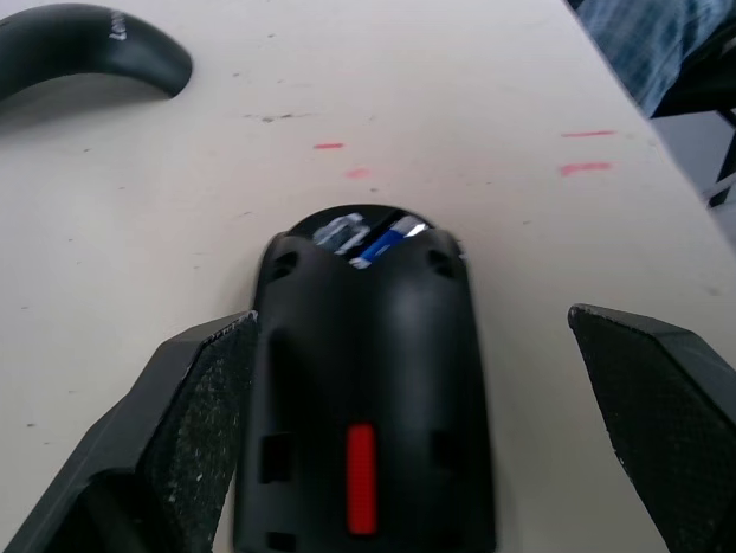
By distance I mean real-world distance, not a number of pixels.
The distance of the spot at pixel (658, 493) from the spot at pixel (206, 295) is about 4.8 inches.
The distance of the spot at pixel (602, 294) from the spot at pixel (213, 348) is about 4.6 inches.
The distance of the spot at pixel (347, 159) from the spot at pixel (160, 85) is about 3.7 inches.
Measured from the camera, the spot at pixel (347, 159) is 7.0 inches away.
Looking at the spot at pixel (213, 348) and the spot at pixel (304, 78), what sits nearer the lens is the spot at pixel (213, 348).
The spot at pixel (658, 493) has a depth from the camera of 2.8 inches.
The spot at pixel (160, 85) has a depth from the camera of 8.0 inches.
